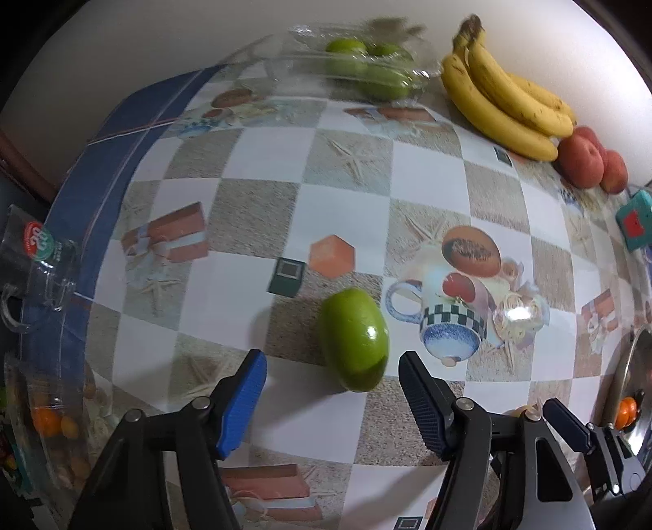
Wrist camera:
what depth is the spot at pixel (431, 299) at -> 15.2 cm
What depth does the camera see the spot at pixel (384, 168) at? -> 17.5 cm
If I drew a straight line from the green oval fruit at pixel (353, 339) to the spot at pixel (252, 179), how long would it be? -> 14.1 cm
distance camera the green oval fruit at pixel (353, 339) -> 11.5 cm
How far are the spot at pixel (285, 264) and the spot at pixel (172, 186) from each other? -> 13.0 cm
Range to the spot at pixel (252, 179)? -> 17.2 cm
